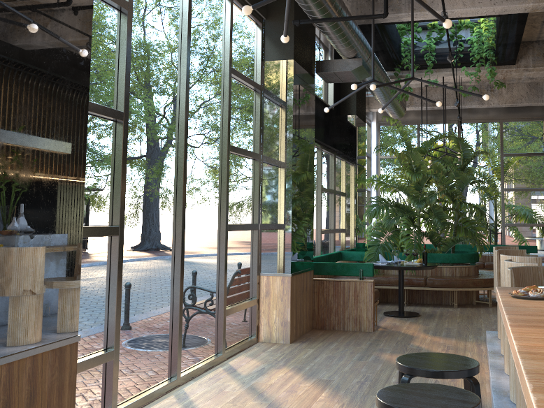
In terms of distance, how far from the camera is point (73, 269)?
11.0ft

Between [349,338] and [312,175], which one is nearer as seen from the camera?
[349,338]

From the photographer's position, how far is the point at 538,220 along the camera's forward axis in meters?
13.9

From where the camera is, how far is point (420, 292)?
10467mm

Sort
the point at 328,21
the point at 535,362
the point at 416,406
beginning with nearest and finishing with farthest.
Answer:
1. the point at 535,362
2. the point at 416,406
3. the point at 328,21

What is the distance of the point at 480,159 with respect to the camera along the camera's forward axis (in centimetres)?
1434

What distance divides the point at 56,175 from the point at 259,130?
13.8 feet

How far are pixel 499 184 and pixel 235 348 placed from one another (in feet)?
31.8

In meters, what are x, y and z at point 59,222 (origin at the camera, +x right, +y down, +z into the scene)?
(-1.08, 0.09, 3.24)

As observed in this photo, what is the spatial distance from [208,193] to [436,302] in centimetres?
577

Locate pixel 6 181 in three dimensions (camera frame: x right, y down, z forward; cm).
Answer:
(-119, -10, 289)

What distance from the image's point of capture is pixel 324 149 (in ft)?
33.9

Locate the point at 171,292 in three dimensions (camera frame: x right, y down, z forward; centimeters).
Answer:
(-84, 74, 536)

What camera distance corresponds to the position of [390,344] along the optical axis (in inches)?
279

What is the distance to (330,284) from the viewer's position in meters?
8.02

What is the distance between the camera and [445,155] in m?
13.5

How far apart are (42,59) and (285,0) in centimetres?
470

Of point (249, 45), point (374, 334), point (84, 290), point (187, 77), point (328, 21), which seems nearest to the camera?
point (84, 290)

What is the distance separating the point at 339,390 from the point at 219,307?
162cm

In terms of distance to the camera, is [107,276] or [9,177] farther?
[107,276]

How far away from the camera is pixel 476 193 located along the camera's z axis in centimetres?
1435

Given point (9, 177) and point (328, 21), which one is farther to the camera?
point (328, 21)

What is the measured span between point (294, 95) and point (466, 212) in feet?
27.9
